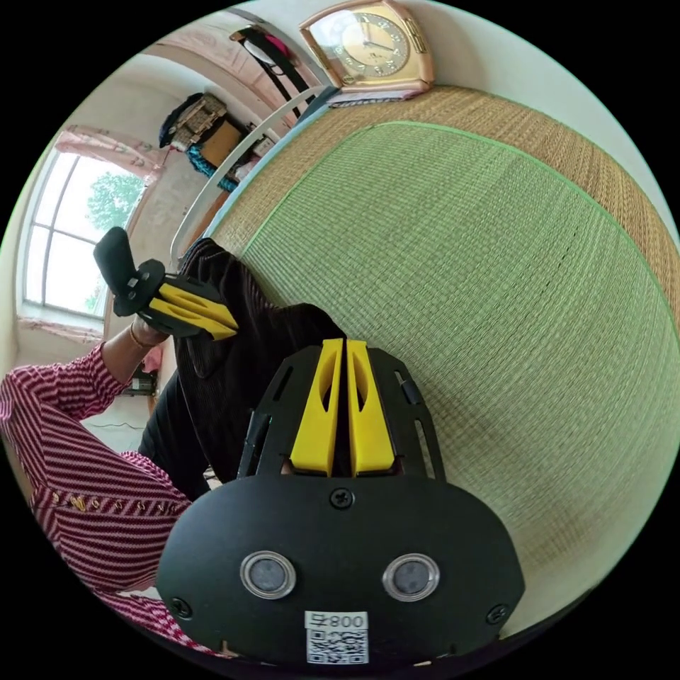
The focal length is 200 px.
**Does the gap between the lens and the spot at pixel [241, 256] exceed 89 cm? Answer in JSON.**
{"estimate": false}

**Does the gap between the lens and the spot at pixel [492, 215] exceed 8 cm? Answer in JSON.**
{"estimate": true}

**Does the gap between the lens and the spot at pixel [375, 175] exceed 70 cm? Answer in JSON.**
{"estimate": false}

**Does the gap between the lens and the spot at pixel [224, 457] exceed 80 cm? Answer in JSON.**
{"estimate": false}

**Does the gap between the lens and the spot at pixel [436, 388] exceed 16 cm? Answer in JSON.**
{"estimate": true}

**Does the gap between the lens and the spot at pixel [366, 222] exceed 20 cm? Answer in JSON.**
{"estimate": true}

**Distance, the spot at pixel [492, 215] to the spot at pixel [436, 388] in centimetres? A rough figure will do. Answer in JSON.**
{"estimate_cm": 25}

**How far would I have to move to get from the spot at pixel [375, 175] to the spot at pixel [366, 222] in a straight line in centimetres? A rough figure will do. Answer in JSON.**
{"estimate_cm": 12}

